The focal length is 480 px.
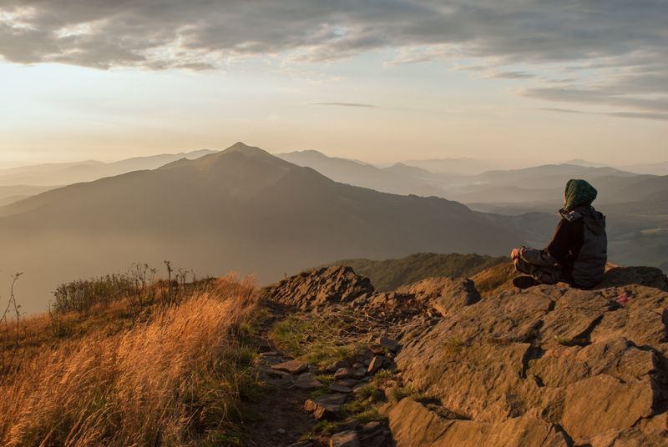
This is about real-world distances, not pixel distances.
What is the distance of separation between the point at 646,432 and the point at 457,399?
1.95 metres

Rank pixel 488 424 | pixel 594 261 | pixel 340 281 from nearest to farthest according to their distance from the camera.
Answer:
1. pixel 488 424
2. pixel 594 261
3. pixel 340 281

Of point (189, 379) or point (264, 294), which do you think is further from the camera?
point (264, 294)

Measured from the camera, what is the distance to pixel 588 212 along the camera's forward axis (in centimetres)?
661

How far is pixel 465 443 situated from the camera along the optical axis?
14.1 feet

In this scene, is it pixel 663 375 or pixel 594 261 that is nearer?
pixel 663 375

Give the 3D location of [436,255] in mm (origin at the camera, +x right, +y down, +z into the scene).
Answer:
(8837, 2777, 41500)

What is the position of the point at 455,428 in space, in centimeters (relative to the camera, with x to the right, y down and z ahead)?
(115, 195, 456)

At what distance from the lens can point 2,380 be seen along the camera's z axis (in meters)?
6.00

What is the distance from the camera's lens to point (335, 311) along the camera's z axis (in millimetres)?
10508

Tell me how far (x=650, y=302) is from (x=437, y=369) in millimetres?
2460

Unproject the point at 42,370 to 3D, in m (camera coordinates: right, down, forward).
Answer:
(-3.46, 1.75, 5.70)

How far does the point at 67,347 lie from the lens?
318 inches

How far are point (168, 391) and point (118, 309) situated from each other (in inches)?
370

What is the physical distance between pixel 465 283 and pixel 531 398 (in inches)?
183

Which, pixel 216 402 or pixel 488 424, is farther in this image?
pixel 216 402

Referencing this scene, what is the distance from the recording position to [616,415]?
12.3 feet

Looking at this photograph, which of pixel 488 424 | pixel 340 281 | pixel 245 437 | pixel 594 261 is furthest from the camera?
pixel 340 281

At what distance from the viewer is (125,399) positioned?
482cm

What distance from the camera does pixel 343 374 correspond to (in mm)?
6840

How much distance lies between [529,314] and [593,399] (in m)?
1.86

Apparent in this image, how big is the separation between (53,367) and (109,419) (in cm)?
134

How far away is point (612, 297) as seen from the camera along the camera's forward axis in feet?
18.4
